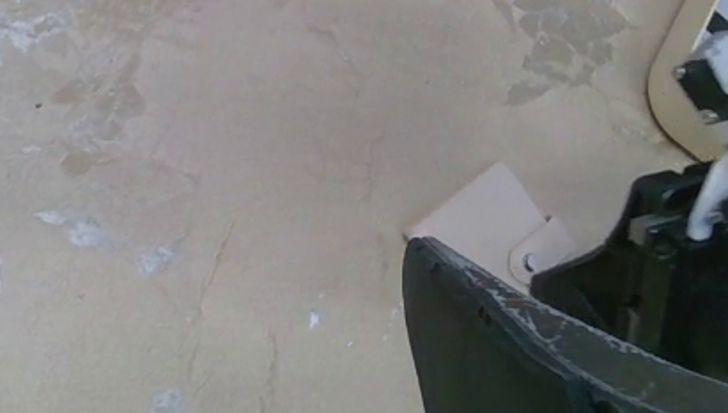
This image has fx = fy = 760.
(1) please estimate depth for pixel <289, 374>
A. 197 millimeters
B. 388 millimeters
C. 140 millimeters
D. 276 millimeters
Solution: B. 388 millimeters
(2) please estimate depth for pixel <431, 162>
A. 445 millimeters
B. 211 millimeters
Solution: A. 445 millimeters
(3) please estimate depth for pixel <20, 383>
A. 63 millimeters
B. 111 millimeters
C. 193 millimeters
D. 337 millimeters
Solution: D. 337 millimeters
(4) please estimate depth for pixel <592, 178>
A. 486 millimeters
B. 343 millimeters
Solution: A. 486 millimeters
(5) please estimate depth for pixel <355, 376>
A. 1044 millimeters
B. 647 millimeters
C. 402 millimeters
Solution: C. 402 millimeters
(6) please estimate depth for pixel <325, 309>
A. 205 millimeters
B. 403 millimeters
C. 791 millimeters
D. 1554 millimeters
Solution: B. 403 millimeters
